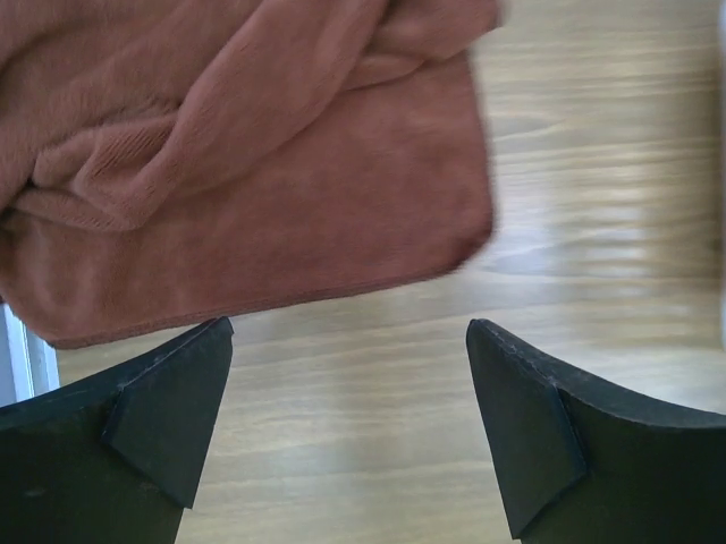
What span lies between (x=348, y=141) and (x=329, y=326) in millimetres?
98

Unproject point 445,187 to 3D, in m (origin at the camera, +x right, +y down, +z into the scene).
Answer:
(0.041, -0.048, 0.233)

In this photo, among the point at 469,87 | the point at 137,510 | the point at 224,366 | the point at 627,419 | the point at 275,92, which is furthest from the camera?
the point at 469,87

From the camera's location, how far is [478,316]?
0.238 metres

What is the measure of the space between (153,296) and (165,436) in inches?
5.87

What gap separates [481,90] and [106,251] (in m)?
0.213

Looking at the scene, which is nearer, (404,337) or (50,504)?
(50,504)

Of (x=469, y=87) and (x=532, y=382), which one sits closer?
(x=532, y=382)

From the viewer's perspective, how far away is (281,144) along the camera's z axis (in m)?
0.207

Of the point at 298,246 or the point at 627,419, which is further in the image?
the point at 298,246

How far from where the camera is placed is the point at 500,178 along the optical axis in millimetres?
233

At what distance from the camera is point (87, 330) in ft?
0.769

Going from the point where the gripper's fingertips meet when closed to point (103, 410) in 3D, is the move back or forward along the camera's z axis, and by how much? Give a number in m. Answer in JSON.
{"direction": "back", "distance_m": 0.071}

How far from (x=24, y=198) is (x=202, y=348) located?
0.129 m

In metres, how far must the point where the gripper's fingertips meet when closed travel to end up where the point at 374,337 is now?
0.090

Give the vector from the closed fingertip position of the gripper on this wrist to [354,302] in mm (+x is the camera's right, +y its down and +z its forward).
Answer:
(0, -4, 86)

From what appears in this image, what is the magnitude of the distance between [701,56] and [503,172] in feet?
0.394

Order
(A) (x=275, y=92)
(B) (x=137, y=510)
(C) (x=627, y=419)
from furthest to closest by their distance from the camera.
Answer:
1. (A) (x=275, y=92)
2. (B) (x=137, y=510)
3. (C) (x=627, y=419)

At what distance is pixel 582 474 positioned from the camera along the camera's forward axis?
0.073 meters

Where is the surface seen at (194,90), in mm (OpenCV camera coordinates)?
(-64, -70, 163)

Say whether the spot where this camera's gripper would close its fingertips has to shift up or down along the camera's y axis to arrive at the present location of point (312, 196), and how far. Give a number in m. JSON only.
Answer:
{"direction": "up", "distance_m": 0.059}

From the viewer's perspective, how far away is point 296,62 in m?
0.178

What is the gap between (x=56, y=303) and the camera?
0.754ft

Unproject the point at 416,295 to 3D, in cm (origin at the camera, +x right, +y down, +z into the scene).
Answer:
(2.7, 0.9, 23.6)

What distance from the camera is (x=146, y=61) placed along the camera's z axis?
0.169 m

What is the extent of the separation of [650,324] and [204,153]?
0.242 metres

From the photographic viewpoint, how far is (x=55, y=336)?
0.231 m
